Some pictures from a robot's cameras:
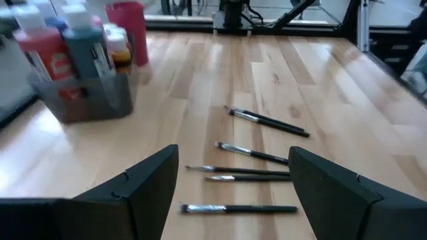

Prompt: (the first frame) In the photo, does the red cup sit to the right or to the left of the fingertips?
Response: left

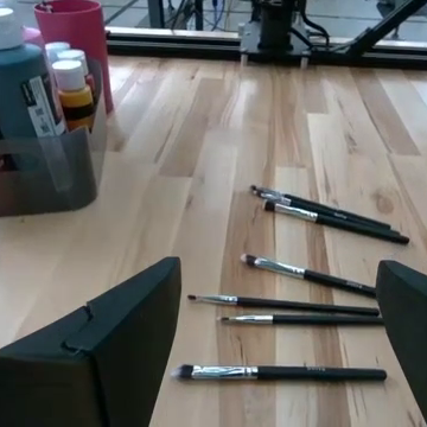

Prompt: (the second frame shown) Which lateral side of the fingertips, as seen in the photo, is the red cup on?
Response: left

